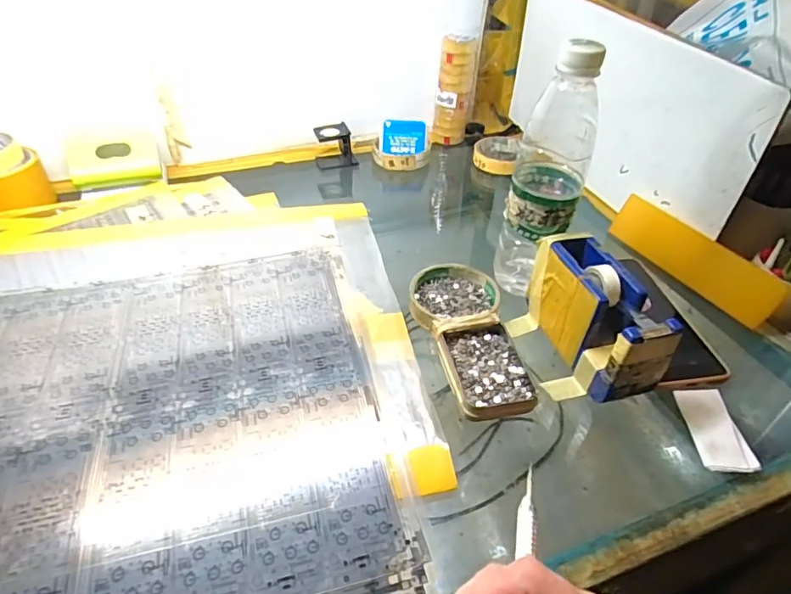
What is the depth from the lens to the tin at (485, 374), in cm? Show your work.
Edge pixels: (461, 322), (507, 417)
Real size parallel to the image plane: about 8.6 cm
Size in the image = sqrt((507 - 461)^2 + (417 - 322)^2) = 106 px
Focal length: about 500 px
Depth = focal length * real size / size in the image = 500 * 8.6 / 106 = 40.6 cm
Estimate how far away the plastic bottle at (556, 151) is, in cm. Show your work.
Edge pixels: (587, 38), (514, 294)
Real size parallel to the image plane: about 23.4 cm
Size in the image = sqrt((587 - 514)^2 + (294 - 38)^2) = 266 px
Depth = focal length * real size / size in the image = 500 * 23.4 / 266 = 44.0 cm
